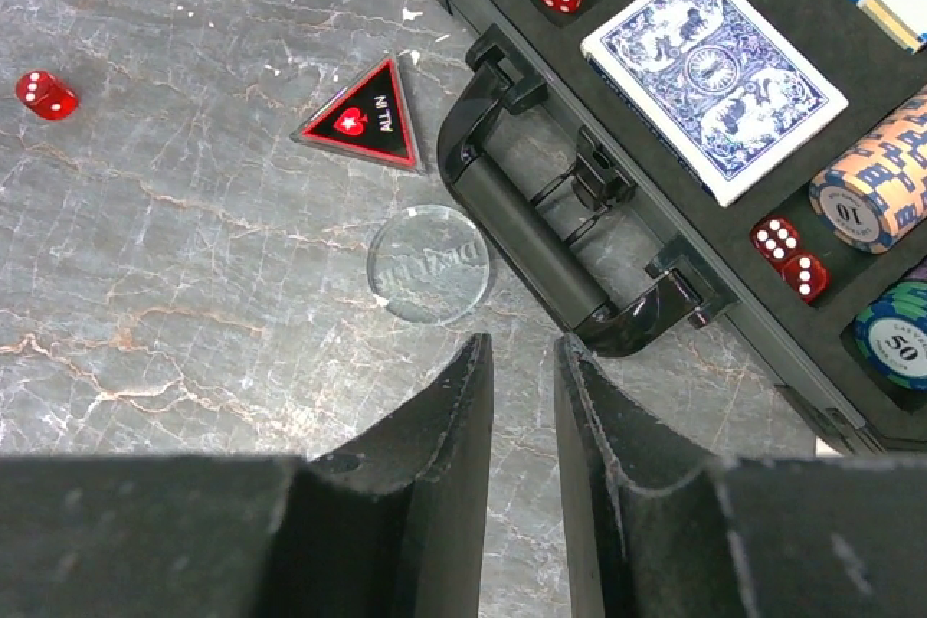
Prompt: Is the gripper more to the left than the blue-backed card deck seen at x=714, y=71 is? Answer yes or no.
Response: yes

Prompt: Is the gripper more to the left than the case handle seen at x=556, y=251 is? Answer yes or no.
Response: yes

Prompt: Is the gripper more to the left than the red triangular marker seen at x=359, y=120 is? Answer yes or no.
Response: no

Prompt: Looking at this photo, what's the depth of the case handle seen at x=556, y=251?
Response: approximately 275 millimetres

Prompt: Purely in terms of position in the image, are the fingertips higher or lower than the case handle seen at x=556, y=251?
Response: lower

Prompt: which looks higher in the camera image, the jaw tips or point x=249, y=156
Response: point x=249, y=156

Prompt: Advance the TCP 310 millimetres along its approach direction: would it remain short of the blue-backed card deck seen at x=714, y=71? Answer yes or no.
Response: no

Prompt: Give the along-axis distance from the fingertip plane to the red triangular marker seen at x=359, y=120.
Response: approximately 172 millimetres

